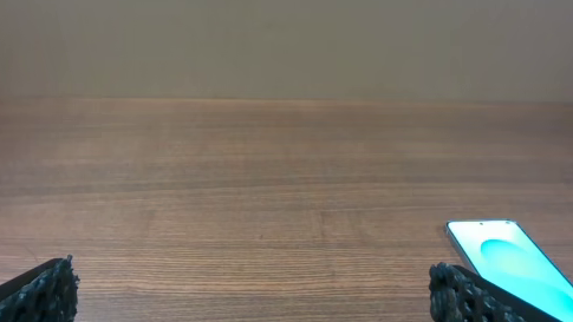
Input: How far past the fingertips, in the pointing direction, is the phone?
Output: 20 cm
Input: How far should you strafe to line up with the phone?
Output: right by 21 cm
